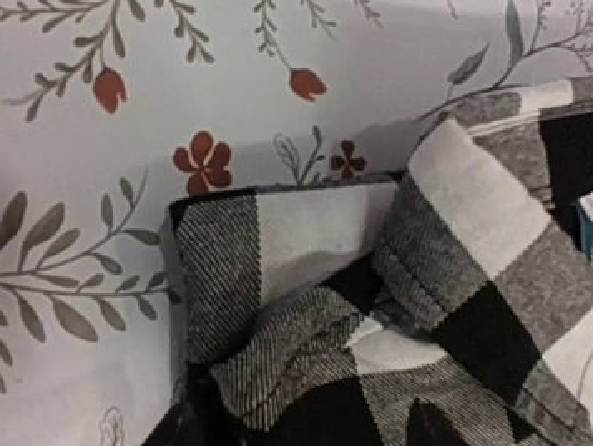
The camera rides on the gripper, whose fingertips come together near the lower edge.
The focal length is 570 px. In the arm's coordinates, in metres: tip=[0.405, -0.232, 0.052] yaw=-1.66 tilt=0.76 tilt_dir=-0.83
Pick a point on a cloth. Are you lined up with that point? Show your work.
Cloth: at (354, 310)
Spot straight below the gripper: (248, 391)
Error right in the image ≈ 0.028 m
Error up in the image ≈ 0.015 m
Image right, in the arm's axes = (cos(yaw), sin(yaw)) = (cos(-1.66), sin(-1.66)) = (-0.089, -0.996)
Image up, in the arm's axes = (-sin(yaw), cos(yaw)) = (0.996, -0.089)
Move = error right · image right + error up · image up = 0.028 · (-0.089, -0.996) + 0.015 · (0.996, -0.089) = (0.012, -0.029) m
New position = tip + move = (0.405, -0.232) + (0.012, -0.029) = (0.417, -0.261) m
Distance to move = √(0.012² + (-0.029)²) = 0.031 m
Lined up (within 0.02 m)? 0.031 ≥ 0.02, so no
